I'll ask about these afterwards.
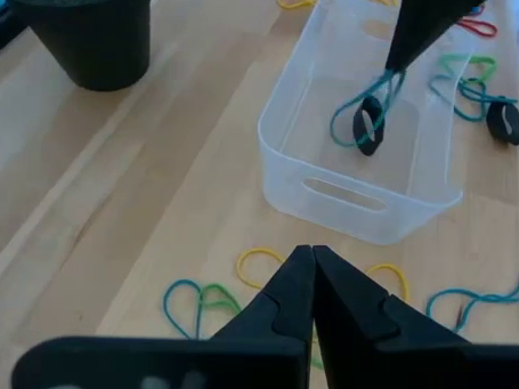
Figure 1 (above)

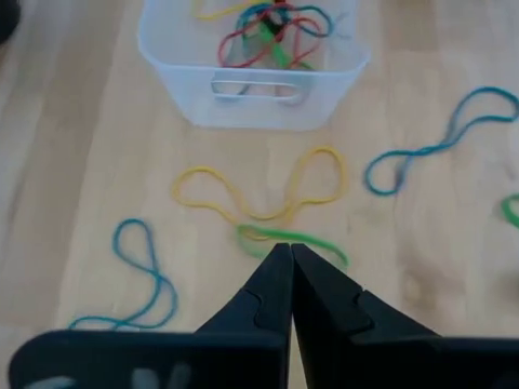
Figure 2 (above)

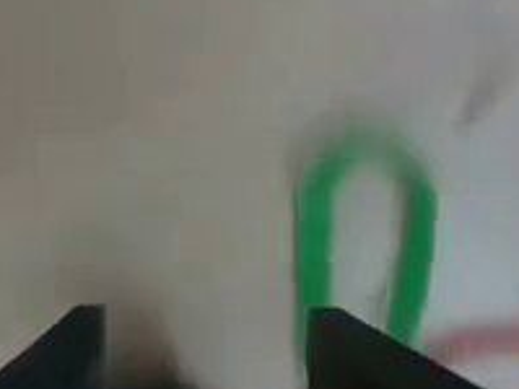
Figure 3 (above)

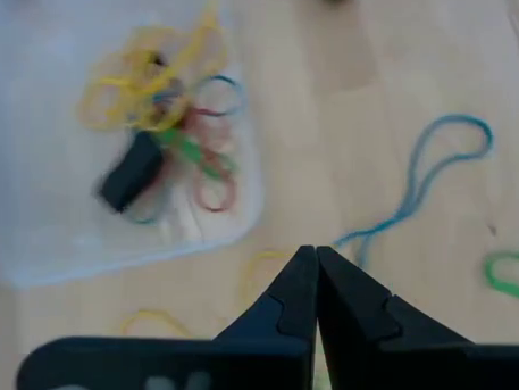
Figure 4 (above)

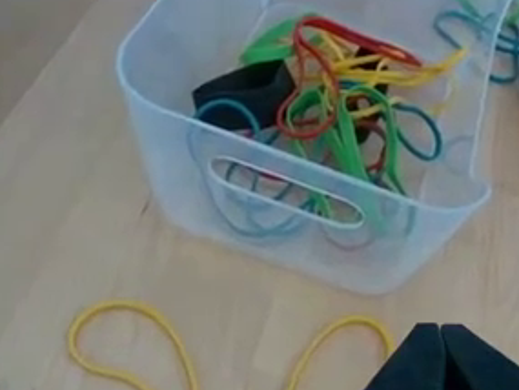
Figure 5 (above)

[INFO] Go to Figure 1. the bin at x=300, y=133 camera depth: 35.2 centimeters.
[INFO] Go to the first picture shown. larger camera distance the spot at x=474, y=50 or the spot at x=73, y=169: The spot at x=474, y=50.
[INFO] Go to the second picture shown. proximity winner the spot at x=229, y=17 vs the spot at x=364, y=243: The spot at x=364, y=243.
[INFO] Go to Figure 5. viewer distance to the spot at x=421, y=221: 20.0 centimeters.
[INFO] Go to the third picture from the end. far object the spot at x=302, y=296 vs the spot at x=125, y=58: The spot at x=302, y=296.
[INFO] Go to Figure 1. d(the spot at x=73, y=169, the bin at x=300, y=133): 20.4 centimeters.
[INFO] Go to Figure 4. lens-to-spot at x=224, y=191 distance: 25.7 centimeters.
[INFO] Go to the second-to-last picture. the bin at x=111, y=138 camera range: 27.5 centimeters.
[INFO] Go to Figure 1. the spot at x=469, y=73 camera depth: 41.5 centimeters.
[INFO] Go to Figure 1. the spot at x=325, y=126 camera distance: 35.9 centimeters.
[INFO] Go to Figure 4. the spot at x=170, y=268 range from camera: 25.5 centimeters.
